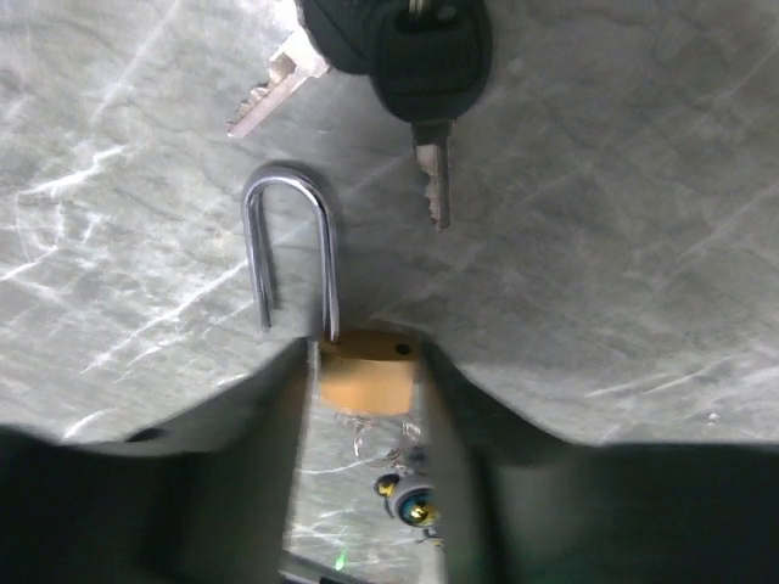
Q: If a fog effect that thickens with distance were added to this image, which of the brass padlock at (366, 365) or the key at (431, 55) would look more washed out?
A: the brass padlock
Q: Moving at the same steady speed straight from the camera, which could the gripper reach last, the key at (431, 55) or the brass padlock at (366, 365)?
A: the brass padlock
